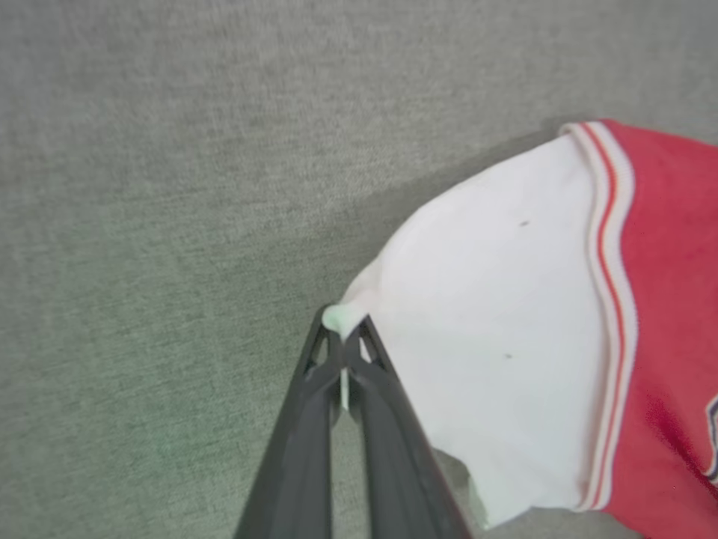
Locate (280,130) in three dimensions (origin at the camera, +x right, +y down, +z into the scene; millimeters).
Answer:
(-25, -44, 117)

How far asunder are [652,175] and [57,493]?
0.790 ft

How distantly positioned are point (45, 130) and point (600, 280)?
198 millimetres

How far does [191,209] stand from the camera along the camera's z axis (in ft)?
0.36

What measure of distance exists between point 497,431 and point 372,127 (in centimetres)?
12.0

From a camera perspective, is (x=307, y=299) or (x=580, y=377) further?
(x=580, y=377)

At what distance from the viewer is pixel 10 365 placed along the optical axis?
0.317 ft

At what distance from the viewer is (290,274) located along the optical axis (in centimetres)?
11.8

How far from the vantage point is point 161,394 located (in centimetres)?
10.8

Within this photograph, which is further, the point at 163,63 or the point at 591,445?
the point at 591,445

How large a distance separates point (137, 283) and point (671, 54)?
0.24 meters

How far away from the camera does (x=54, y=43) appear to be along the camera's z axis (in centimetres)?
9.9

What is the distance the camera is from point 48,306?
9.9cm

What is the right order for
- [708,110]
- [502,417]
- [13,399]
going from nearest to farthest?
[13,399] → [502,417] → [708,110]

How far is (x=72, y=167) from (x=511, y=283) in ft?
0.48

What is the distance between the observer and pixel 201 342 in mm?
111

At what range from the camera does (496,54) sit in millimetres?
141

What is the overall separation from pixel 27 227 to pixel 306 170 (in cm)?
8.2

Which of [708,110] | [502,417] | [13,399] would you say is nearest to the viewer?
[13,399]

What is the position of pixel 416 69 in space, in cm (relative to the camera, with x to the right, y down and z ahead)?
(2.0, -7.0, 13.1)

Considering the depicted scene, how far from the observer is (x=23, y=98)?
96 mm

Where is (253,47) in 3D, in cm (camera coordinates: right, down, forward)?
(-3.3, -6.9, 11.5)
